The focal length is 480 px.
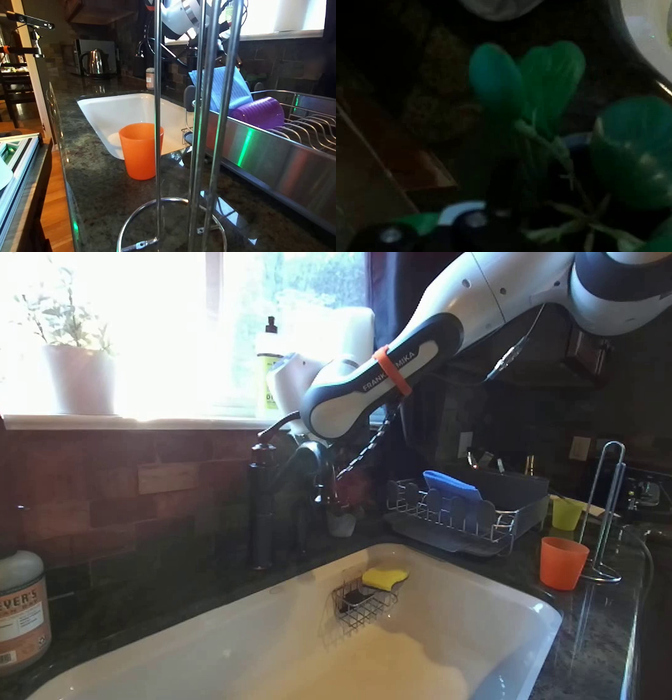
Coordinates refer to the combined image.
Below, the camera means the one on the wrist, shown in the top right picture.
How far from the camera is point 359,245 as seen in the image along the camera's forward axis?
4.27 inches

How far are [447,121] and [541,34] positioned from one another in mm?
92

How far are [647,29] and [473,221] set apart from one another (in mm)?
232

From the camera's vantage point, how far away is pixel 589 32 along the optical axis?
1.000 feet

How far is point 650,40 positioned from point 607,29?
3.1 centimetres

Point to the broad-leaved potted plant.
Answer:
[592,220]

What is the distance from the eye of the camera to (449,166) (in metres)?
0.35

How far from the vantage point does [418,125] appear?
0.36 metres

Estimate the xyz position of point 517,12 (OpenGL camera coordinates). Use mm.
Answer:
(8, 68, -287)

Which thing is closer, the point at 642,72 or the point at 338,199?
the point at 338,199

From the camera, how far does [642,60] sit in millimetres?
288

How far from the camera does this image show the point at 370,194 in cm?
27.6

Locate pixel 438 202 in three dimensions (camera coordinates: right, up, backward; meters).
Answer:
(-0.041, -0.049, -0.312)

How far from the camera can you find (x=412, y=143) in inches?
13.77

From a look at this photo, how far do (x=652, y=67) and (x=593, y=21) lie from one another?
0.163 ft

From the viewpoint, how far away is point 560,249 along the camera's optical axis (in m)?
0.10
